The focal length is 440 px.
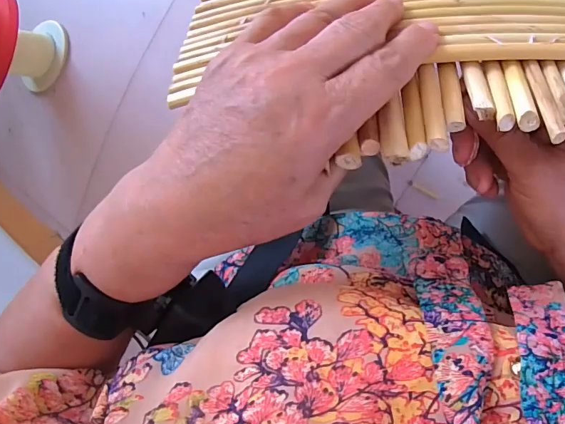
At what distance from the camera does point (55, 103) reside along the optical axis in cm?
93.2

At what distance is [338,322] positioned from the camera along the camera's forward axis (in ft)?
0.578

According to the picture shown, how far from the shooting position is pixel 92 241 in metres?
0.190

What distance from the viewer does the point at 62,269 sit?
0.203m

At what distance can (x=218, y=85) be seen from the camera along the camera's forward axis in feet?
0.567

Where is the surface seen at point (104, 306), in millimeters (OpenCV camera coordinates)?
(-88, 43, 198)

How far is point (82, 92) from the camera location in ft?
3.178

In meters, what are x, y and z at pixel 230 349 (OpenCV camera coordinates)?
(-0.023, 0.057, 0.177)

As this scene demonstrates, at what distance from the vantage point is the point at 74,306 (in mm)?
201

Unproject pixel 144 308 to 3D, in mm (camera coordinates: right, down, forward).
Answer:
(-74, 49, 220)

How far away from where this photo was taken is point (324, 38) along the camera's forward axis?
16.6 cm

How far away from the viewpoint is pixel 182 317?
206 millimetres
